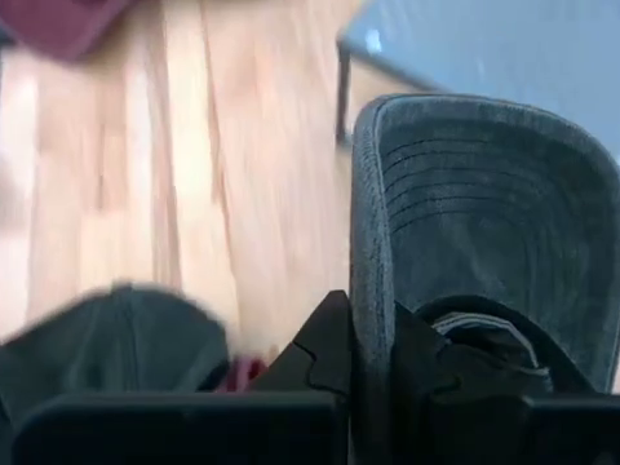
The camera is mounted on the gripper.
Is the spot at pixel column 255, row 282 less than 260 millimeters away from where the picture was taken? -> no
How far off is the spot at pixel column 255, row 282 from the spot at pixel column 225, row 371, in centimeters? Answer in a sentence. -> Measured in 3D, the distance from the spot at pixel column 225, row 371 to the spot at pixel column 255, row 282 is 8.0 centimeters.
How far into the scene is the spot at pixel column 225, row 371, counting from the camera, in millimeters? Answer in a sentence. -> The spot at pixel column 225, row 371 appears at a camera distance of 333 millimeters.
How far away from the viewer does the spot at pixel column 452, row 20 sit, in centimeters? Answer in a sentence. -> The spot at pixel column 452, row 20 lies at roughly 28.4 centimeters from the camera.
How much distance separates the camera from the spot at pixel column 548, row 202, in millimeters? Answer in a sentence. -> The spot at pixel column 548, row 202 lies at roughly 151 millimeters from the camera.
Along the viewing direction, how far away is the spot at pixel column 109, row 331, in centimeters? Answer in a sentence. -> The spot at pixel column 109, row 331 lies at roughly 34.6 centimeters from the camera.
